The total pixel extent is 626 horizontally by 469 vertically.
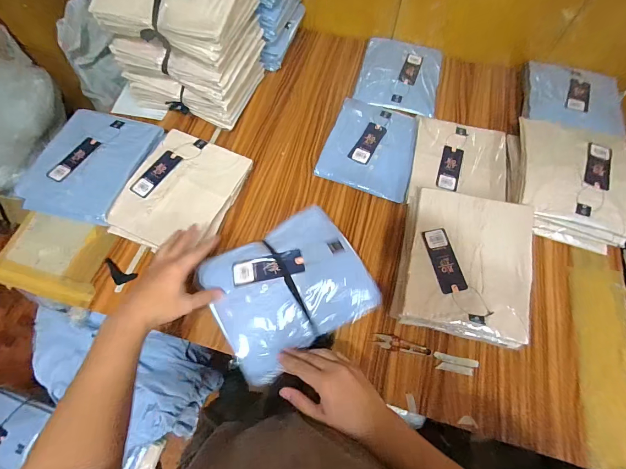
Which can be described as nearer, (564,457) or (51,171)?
(564,457)

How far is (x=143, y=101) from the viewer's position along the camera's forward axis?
0.763 meters

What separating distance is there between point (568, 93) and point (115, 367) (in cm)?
104.1

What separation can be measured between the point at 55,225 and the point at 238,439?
55.2 centimetres

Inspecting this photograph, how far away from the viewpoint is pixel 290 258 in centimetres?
53.9

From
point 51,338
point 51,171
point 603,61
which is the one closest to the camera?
point 51,171

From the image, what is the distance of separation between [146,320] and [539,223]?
2.378ft

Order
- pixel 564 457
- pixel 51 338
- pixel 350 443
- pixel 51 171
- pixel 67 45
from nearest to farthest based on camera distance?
pixel 350 443 < pixel 564 457 < pixel 51 171 < pixel 51 338 < pixel 67 45

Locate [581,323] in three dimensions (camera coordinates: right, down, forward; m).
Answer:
(0.502, 0.167, 0.591)

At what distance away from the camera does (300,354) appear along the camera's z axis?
47.8 cm

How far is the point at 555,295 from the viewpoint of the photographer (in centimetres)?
61.4

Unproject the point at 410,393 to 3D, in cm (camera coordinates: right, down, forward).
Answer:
(16.7, 27.4, 54.2)

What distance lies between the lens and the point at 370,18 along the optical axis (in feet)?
2.790

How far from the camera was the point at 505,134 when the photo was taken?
735 millimetres

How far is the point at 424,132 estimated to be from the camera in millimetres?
735

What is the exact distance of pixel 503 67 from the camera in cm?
84.8

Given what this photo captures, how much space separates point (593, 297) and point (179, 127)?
3.186 ft

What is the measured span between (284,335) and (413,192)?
15.80 inches

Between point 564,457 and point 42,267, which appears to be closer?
point 564,457

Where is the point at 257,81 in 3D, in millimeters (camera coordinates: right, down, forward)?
(-141, -392, 807)

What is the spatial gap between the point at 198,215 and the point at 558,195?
702 millimetres

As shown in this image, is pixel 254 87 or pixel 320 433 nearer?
pixel 320 433

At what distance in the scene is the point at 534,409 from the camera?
0.537m
